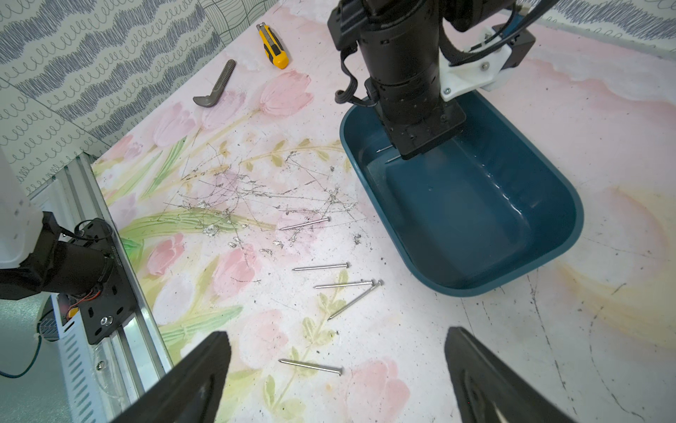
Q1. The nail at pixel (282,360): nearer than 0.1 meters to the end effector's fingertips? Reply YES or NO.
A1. NO.

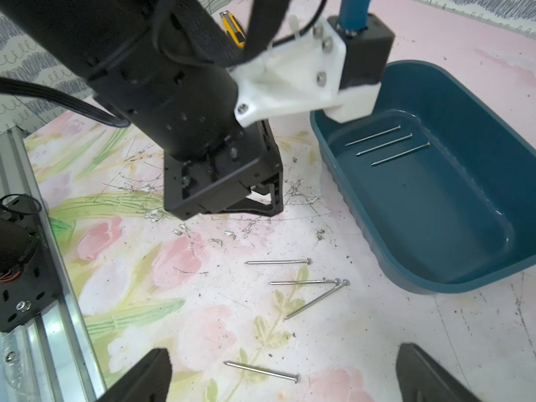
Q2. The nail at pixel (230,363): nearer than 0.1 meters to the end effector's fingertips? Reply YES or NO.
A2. NO.

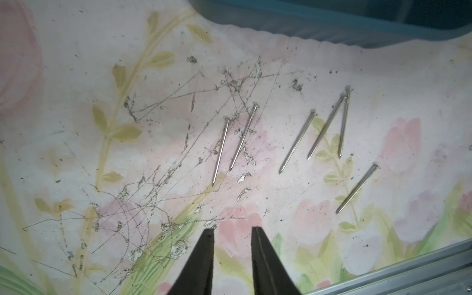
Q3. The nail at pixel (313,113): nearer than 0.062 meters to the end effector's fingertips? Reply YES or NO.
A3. NO.

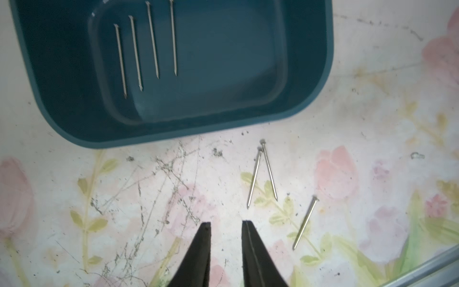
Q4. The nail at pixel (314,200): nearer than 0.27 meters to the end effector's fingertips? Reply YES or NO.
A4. YES.

